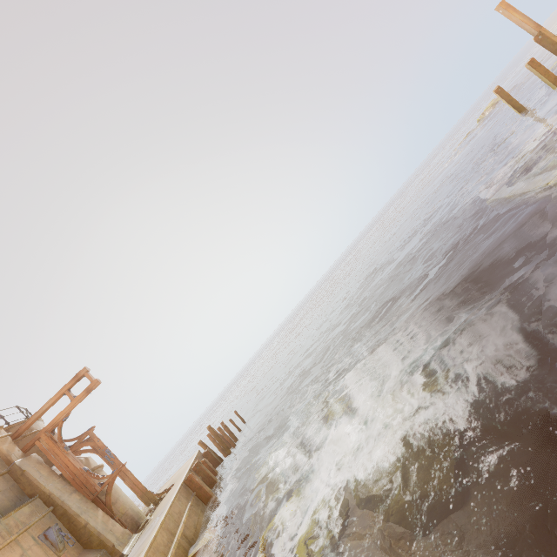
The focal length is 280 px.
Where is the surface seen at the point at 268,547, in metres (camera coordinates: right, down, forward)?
(-0.22, 5.87, 6.07)

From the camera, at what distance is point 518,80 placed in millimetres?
53844

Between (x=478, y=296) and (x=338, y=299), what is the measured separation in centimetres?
2925

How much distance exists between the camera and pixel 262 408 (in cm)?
2448

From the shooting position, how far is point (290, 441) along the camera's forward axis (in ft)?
40.3

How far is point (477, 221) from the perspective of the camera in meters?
12.9

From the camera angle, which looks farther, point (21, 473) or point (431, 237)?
point (431, 237)

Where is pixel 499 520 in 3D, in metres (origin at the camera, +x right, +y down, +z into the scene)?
(2.53, 2.77, 3.19)

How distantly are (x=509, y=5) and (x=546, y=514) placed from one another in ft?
69.9

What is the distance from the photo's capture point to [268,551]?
19.7 feet

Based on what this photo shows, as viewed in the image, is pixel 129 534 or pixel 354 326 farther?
pixel 354 326

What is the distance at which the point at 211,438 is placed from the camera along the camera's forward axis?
18016 mm

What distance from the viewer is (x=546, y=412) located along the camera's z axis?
3.76 metres

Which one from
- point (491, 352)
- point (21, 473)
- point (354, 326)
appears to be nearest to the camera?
point (491, 352)

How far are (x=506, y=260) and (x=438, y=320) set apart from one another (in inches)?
101

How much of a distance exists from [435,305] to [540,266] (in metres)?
3.73

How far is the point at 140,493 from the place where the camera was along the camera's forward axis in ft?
47.8

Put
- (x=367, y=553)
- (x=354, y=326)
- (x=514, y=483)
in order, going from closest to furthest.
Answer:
(x=514, y=483), (x=367, y=553), (x=354, y=326)

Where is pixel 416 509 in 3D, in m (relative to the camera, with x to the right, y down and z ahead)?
(1.94, 3.25, 3.92)

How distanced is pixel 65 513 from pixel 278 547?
29.6 ft

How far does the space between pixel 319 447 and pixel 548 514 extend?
693 cm

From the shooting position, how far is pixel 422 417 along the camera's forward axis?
207 inches

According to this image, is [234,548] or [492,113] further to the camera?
[492,113]
